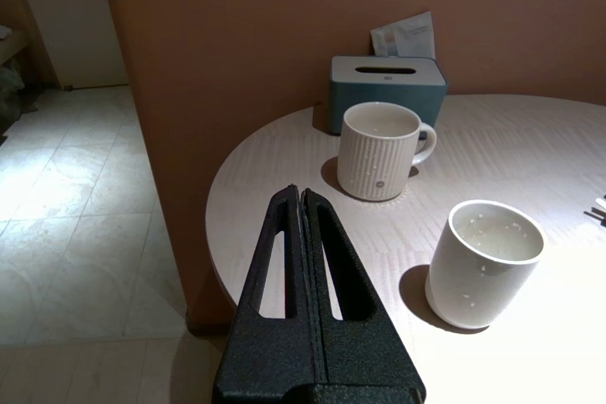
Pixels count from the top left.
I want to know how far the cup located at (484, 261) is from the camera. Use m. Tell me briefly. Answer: Approximately 0.294 meters.
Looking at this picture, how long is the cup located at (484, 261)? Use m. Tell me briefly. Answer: My estimate is 0.118 meters.
